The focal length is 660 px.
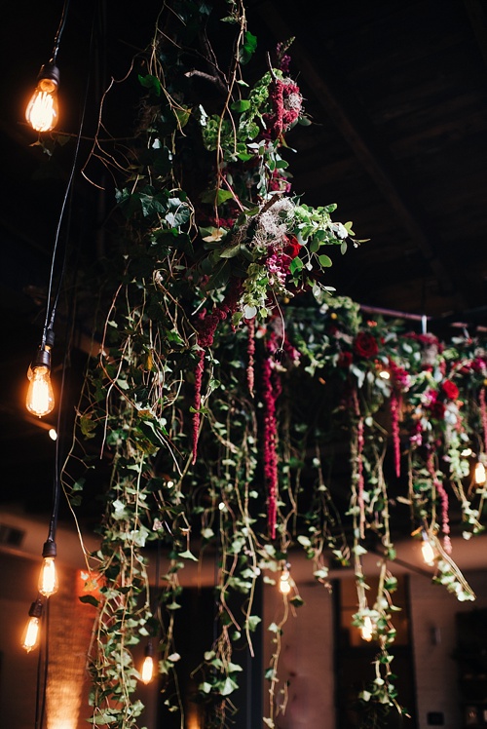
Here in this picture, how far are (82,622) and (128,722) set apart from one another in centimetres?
114

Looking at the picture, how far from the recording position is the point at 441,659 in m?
6.61

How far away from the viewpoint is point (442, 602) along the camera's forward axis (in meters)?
6.80

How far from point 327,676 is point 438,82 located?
645 centimetres

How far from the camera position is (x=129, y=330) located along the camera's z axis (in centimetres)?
173

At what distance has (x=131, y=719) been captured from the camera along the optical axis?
206 cm

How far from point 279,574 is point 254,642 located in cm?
366

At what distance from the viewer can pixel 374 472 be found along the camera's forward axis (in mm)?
3162

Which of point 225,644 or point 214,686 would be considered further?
point 225,644

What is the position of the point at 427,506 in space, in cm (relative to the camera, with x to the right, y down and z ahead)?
(92, 71, 329)

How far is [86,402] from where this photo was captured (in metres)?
3.05

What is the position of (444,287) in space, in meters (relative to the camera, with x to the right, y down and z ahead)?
(1.11, -0.42, 3.62)

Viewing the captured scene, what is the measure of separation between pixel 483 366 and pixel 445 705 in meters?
4.77

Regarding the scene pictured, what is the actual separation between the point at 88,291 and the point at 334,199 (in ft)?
4.02

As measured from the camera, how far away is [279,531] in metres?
3.12

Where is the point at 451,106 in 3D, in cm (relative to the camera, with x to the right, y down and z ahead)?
(79, -98, 250)

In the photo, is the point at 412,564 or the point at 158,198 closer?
the point at 158,198

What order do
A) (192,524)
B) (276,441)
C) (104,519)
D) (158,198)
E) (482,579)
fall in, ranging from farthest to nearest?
(482,579)
(192,524)
(276,441)
(104,519)
(158,198)

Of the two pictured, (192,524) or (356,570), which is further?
(192,524)

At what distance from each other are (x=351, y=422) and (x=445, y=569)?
777 mm

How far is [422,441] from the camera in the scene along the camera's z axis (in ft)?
10.1

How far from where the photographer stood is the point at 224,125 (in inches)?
69.5

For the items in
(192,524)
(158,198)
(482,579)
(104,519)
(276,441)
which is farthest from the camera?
(482,579)
